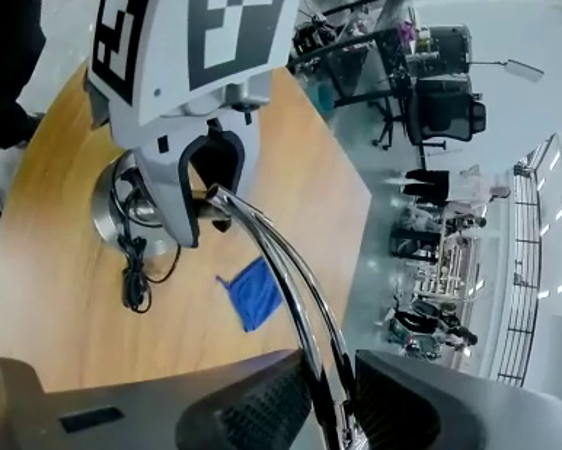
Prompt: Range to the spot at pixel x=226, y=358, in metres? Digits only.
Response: 0.44

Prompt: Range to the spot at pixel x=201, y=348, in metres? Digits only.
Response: 0.40

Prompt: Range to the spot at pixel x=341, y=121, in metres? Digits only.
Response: 1.80

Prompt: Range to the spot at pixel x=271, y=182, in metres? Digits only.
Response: 0.53

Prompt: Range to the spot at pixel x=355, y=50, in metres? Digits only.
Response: 1.57

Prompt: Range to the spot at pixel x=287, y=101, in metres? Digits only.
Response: 0.54

